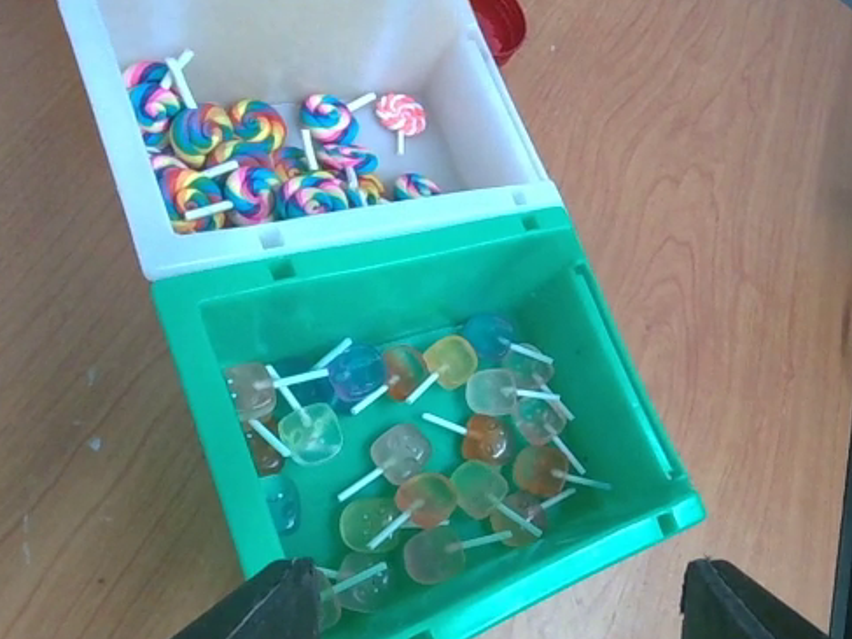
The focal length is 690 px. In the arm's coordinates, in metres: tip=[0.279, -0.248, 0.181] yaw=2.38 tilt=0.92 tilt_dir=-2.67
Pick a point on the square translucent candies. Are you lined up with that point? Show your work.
Square translucent candies: at (419, 459)
Where the gripper would land if lowered straight down: (350, 630)
Error right in the picture ≈ 0.033 m
Error up in the picture ≈ 0.066 m
Picture right, in the arm's axes = (cos(yaw), sin(yaw)) = (cos(2.38), sin(2.38)) = (-0.724, 0.690)
Picture up, in the arm's axes = (-sin(yaw), cos(yaw)) = (-0.690, -0.724)
Move = error right × picture right + error up × picture up = 0.033 × (-0.724, 0.690) + 0.066 × (-0.690, -0.724) = (-0.069, -0.025) m
Goal = tip + move = (0.279, -0.248) + (-0.069, -0.025) = (0.210, -0.273) m
Length of the move = √((-0.069)² + (-0.025)²) = 0.073 m
Lined up (within 0.02 m)? 0.073 ≥ 0.02, so no
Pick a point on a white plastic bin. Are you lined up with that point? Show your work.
White plastic bin: at (471, 126)
Where the gripper would land if lowered straight down: (350, 630)
Error right in the picture ≈ 0.045 m
Error up in the picture ≈ 0.221 m
Picture right, in the arm's axes = (cos(yaw), sin(yaw)) = (cos(2.38), sin(2.38)) = (-0.724, 0.690)
Picture up, in the arm's axes = (-sin(yaw), cos(yaw)) = (-0.690, -0.724)
Move = error right × picture right + error up × picture up = 0.045 × (-0.724, 0.690) + 0.221 × (-0.690, -0.724) = (-0.185, -0.129) m
Goal = tip + move = (0.279, -0.248) + (-0.185, -0.129) = (0.094, -0.377) m
Length of the move = √((-0.185)² + (-0.129)²) = 0.226 m
Lined up (within 0.02 m)? 0.226 ≥ 0.02, so no
